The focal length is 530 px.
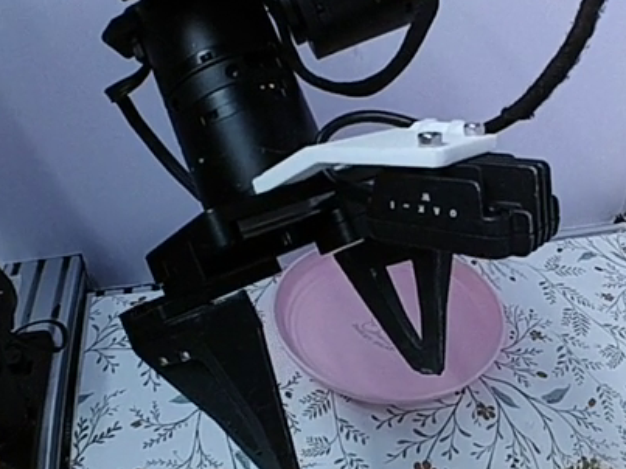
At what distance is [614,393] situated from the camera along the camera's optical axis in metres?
0.386

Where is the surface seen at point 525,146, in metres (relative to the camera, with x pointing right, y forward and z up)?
(0.247, 0.576, 0.103)

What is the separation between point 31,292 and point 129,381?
16.9 cm

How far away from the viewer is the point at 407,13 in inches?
8.11

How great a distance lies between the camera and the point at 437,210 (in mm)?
141

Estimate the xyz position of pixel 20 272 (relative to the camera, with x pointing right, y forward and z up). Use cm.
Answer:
(-31.1, 50.5, -3.9)

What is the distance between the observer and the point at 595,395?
0.386 m

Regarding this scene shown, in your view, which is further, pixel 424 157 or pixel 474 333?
pixel 474 333

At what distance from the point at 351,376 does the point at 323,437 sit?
5.7 cm

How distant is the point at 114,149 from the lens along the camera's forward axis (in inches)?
19.00

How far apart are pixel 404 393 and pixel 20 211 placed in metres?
0.415

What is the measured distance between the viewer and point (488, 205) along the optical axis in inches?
5.29

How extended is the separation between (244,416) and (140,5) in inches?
6.73

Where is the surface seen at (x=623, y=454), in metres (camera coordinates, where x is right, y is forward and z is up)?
(0.241, 0.337, -0.168)

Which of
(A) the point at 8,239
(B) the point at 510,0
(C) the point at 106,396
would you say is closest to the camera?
(C) the point at 106,396

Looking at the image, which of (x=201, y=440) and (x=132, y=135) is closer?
(x=201, y=440)

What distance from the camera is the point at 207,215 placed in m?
0.168

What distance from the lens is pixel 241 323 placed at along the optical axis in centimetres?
16.3

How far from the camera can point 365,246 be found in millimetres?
255

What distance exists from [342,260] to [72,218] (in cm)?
36.2

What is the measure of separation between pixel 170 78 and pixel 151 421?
10.55 inches

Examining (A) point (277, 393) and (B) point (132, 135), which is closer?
(A) point (277, 393)

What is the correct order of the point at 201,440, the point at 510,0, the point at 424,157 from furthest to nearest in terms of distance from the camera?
the point at 510,0 → the point at 201,440 → the point at 424,157
